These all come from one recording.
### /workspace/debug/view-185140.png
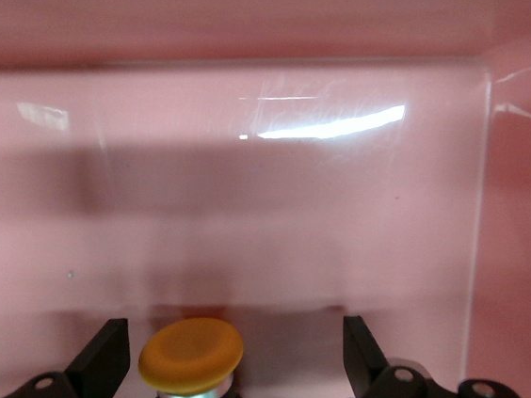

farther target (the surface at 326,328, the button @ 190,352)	the surface at 326,328
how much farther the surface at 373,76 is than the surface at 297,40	2.3 cm
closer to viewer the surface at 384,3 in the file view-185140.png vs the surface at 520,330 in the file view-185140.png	the surface at 384,3 in the file view-185140.png
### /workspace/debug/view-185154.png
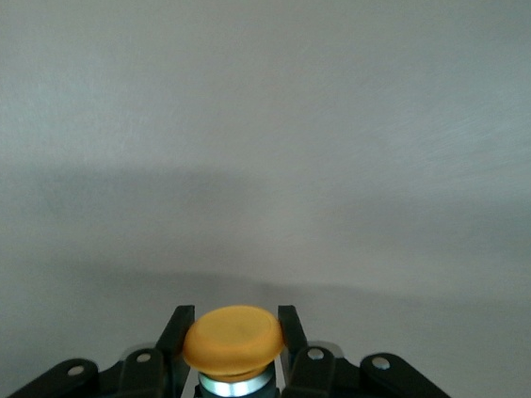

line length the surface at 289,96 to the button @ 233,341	13.8 cm
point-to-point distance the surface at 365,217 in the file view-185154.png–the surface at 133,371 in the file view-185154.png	15.0 cm
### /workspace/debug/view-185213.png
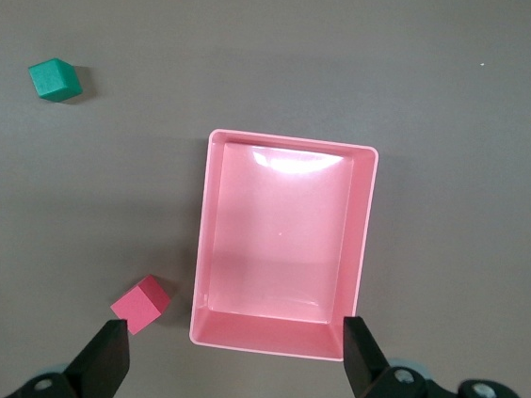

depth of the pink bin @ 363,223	53.1 cm
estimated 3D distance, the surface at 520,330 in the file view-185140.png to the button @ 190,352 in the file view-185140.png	11.7 cm
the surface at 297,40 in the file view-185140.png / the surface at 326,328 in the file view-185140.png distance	11.7 cm
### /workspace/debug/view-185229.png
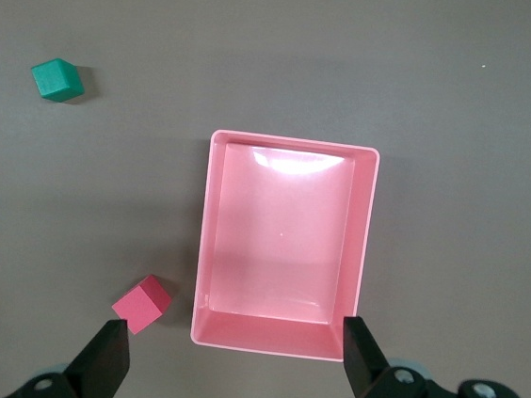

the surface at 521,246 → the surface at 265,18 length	57.7 cm
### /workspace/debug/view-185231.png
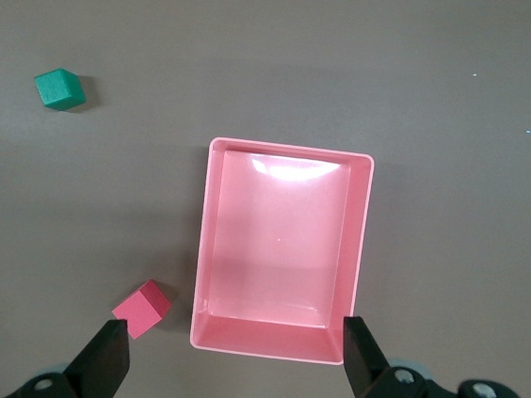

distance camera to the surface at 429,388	10.2 cm
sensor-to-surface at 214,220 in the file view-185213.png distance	60.5 cm
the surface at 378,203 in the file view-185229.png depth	62.0 cm
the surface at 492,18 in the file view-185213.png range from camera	58.1 cm
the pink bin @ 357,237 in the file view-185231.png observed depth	55.0 cm
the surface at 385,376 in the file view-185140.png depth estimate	10.6 cm
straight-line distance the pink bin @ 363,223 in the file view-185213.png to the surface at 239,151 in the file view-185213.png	23.3 cm
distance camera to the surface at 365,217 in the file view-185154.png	21.5 cm
